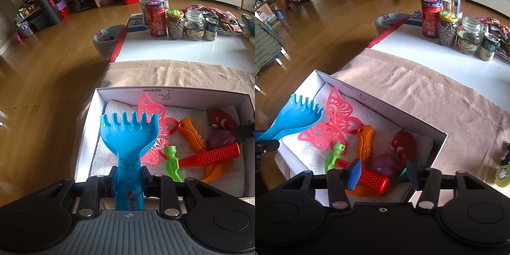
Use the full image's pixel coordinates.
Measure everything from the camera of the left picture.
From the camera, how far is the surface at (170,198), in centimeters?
7.0

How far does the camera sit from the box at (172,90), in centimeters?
27.4

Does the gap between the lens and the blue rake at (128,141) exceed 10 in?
No

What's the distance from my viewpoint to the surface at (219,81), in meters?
0.372

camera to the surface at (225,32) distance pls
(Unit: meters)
0.433

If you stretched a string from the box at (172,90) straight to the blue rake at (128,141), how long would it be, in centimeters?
17.2

